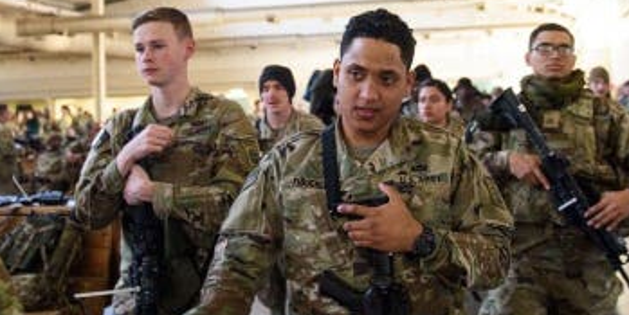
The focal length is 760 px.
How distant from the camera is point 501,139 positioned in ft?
11.0

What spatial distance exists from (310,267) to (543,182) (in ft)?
5.21

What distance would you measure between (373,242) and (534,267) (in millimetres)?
1722

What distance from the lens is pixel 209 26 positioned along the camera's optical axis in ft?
64.2

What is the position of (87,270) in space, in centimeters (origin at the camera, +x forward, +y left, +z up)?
(467, 137, -68)

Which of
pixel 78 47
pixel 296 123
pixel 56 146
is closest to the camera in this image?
pixel 296 123

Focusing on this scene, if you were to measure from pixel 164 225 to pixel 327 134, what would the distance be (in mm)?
1025

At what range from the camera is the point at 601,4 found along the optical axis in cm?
1535

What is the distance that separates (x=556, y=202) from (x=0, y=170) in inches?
300

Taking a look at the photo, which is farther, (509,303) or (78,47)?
(78,47)

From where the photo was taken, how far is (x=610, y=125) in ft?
10.4

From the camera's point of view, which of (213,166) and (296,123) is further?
(296,123)

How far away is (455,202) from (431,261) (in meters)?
0.24

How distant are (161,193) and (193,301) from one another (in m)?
0.43

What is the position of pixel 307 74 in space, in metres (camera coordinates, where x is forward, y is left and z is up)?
(25.98, 0.24, 2.85)

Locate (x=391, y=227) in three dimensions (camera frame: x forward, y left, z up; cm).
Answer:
(155, -16, -14)

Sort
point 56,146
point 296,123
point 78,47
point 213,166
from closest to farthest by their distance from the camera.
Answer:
point 213,166 < point 296,123 < point 56,146 < point 78,47

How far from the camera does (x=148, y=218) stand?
260 cm

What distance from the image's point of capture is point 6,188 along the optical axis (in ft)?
30.4

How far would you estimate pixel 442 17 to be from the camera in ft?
74.2

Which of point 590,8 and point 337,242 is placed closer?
point 337,242

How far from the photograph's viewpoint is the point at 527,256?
3104 millimetres

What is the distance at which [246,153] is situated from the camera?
273 cm
